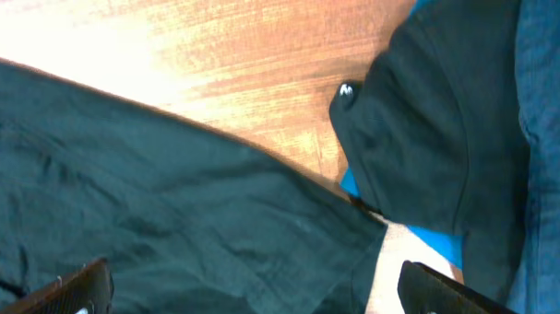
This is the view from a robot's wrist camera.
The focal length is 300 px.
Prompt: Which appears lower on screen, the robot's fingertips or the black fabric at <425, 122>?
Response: The robot's fingertips

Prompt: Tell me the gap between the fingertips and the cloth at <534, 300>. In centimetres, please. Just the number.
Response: 27.2

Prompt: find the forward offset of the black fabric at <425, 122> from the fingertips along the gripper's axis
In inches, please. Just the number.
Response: 6.6

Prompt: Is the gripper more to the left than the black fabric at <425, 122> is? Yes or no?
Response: Yes

